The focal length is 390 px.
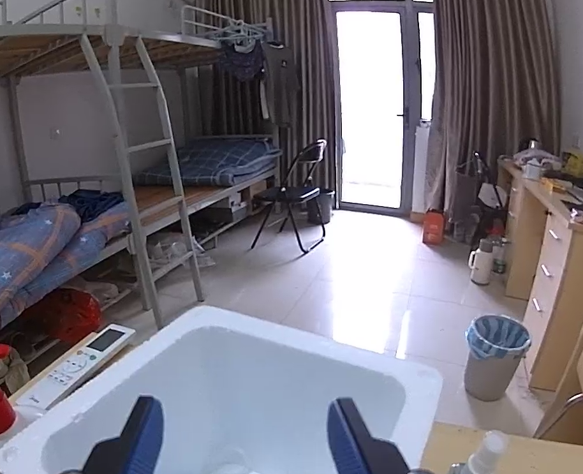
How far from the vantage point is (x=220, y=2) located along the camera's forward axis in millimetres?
3362

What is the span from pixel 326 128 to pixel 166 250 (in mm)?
1979

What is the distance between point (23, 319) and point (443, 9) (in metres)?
3.71

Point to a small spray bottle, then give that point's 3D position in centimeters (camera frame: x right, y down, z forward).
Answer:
(477, 466), at (12.0, 13.2, 19.0)

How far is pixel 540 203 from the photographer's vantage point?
1.90 meters

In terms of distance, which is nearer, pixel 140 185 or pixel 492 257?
pixel 492 257

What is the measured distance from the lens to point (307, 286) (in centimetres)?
226.7

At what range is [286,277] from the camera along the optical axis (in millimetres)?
2367

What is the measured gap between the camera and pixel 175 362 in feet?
0.74

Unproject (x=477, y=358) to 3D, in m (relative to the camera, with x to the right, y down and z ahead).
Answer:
(0.722, 0.429, 1.323)

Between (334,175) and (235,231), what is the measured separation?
1106 mm

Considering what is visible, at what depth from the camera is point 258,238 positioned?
118.10 inches

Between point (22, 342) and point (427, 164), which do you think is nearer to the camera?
point (22, 342)

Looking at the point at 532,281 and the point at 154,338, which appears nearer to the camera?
the point at 154,338

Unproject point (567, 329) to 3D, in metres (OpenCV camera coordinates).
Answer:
(1.115, 0.302, 1.247)

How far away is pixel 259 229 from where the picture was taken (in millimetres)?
2908

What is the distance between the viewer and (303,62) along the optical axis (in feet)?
10.86

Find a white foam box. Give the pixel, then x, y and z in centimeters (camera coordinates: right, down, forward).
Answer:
[397,382], at (5.9, 7.6, 19.5)

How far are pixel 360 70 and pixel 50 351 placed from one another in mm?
3268
